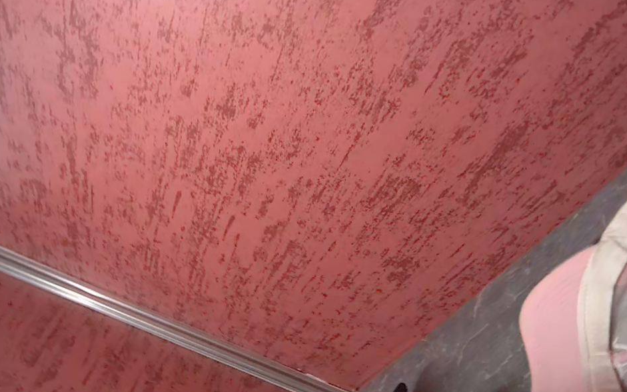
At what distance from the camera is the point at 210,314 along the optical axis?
894 millimetres

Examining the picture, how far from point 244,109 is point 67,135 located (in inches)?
11.06

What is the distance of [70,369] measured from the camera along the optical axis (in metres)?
0.819

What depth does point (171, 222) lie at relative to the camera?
72.6cm

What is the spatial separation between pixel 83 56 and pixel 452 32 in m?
0.424

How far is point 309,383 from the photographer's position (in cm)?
97.7

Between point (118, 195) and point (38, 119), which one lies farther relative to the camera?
point (118, 195)

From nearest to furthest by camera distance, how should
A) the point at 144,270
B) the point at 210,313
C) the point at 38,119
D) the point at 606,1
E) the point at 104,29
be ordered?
the point at 606,1, the point at 104,29, the point at 38,119, the point at 144,270, the point at 210,313

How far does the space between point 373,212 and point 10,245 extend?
737 mm

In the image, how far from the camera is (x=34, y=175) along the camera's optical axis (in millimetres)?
714

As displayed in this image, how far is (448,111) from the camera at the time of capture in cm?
52.0

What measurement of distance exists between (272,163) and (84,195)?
33.9cm

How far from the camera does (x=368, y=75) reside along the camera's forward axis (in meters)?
0.511

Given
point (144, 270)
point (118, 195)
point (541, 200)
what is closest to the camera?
point (541, 200)

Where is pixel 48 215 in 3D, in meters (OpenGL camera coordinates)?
(-0.472, -0.035, -0.779)

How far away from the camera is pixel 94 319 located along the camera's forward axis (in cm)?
89.8

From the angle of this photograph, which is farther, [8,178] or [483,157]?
[8,178]

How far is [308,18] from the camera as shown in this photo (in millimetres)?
484

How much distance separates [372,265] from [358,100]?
0.885 feet

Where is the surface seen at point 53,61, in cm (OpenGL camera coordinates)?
(-32.5, 15.3, -57.0)

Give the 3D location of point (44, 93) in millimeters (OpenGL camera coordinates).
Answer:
(-360, 125, -603)

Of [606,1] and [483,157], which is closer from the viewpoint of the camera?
[606,1]

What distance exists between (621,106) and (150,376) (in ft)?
2.853
